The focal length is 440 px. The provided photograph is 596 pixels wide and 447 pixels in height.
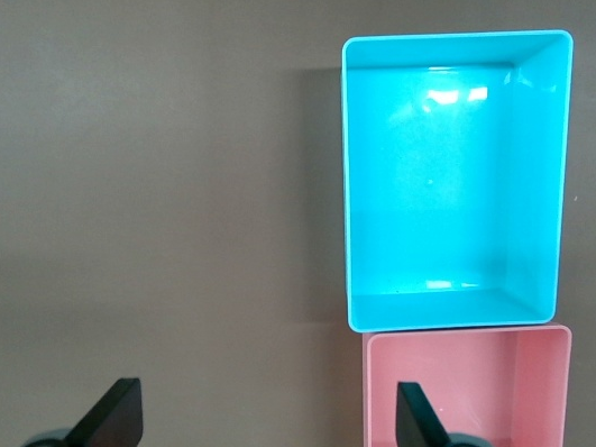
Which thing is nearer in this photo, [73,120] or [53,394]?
[73,120]

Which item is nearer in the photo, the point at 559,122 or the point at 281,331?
the point at 559,122

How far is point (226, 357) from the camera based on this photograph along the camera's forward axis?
60.2 cm

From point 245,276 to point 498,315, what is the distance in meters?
0.321

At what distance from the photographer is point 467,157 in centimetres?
56.4

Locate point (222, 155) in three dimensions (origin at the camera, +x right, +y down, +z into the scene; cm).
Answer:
(-9.7, -8.7, 56.2)

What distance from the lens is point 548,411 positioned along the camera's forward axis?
53.9cm

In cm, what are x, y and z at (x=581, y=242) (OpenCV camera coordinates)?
(38.5, 2.5, 58.2)

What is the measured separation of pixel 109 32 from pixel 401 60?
35.8cm

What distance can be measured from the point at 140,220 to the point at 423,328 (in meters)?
0.381

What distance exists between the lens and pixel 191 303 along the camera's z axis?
0.590 metres

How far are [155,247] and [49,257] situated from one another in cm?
14.3

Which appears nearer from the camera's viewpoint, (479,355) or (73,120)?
(73,120)

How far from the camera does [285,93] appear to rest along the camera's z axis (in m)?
0.551

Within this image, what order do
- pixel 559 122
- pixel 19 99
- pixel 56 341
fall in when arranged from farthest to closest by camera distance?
1. pixel 56 341
2. pixel 19 99
3. pixel 559 122

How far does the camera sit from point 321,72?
1.797ft

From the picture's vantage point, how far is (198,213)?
572mm

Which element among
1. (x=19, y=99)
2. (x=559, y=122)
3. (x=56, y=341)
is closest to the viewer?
(x=559, y=122)

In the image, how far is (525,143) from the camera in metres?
0.532

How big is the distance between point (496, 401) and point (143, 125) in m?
0.618

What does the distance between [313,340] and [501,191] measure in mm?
322

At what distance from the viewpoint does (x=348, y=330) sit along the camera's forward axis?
59.8 centimetres

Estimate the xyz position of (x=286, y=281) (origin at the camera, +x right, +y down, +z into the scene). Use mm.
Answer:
(-15, 78, 586)
